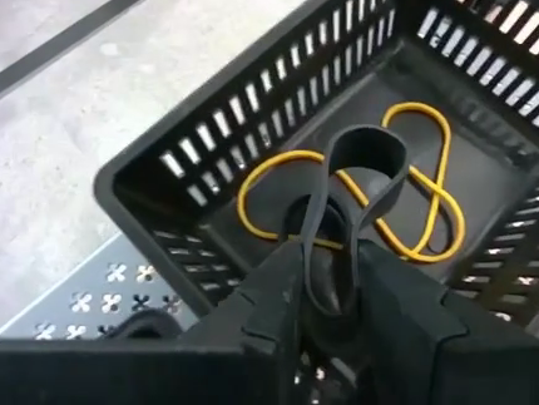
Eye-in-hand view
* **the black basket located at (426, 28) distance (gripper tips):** 12.1 centimetres
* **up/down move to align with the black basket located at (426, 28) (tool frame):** up 5.9 centimetres
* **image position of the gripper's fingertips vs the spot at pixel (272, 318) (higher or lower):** higher
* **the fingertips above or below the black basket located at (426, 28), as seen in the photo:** below
